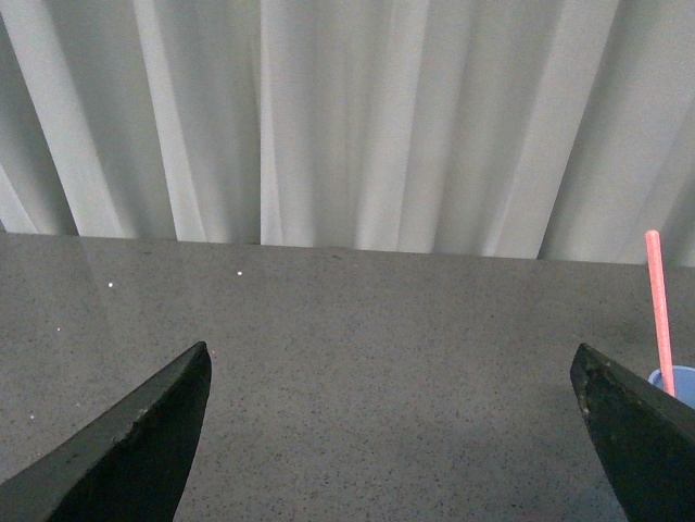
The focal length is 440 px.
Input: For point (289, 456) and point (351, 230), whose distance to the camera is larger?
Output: Point (351, 230).
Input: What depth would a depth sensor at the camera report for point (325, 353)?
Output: Roughly 48.4 cm.
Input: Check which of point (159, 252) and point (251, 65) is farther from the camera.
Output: Point (159, 252).
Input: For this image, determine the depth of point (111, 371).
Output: Roughly 45.3 cm.
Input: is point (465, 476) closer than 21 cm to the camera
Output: No.
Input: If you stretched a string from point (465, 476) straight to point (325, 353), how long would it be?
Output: Roughly 19.2 cm.
